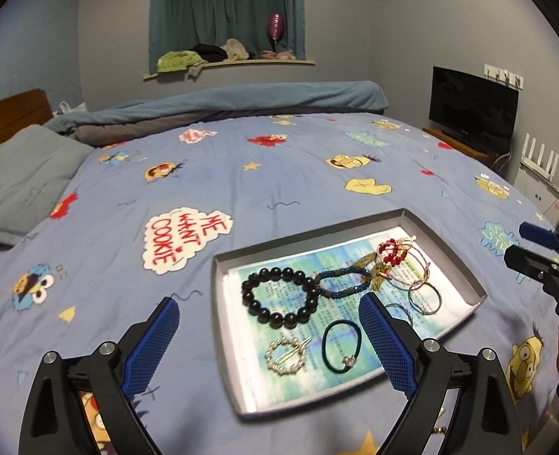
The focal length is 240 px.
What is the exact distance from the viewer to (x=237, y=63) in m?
1.74

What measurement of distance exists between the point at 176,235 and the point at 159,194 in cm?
17.0

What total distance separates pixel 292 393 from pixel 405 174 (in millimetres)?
528

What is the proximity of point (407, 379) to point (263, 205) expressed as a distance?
373mm

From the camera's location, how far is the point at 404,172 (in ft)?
1.70

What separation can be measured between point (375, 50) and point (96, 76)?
9.011ft

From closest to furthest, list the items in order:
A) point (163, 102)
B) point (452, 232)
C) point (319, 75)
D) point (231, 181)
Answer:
point (452, 232), point (231, 181), point (163, 102), point (319, 75)

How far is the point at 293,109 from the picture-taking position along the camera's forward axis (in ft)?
3.41

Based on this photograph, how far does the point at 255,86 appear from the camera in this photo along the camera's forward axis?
1011 mm

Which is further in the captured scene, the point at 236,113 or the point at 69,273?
the point at 236,113

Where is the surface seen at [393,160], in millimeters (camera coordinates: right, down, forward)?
(317, -185, 577)

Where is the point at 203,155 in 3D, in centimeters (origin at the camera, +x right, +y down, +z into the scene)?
(-21.5, -20.5, 62.5)

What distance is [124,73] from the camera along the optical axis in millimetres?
1419

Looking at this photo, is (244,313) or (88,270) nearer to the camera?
(244,313)

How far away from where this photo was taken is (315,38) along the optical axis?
1736 millimetres

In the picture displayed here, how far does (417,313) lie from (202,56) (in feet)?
7.70

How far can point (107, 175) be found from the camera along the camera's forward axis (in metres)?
0.55

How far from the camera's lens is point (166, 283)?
0.894 ft

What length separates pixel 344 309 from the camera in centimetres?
24.4

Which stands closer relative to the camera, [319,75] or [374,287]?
[374,287]

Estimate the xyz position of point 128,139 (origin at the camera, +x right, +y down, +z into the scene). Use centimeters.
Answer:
(-67.3, -40.1, 84.0)

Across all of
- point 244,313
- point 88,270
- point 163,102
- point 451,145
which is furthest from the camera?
point 451,145

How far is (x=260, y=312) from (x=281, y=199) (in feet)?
0.79
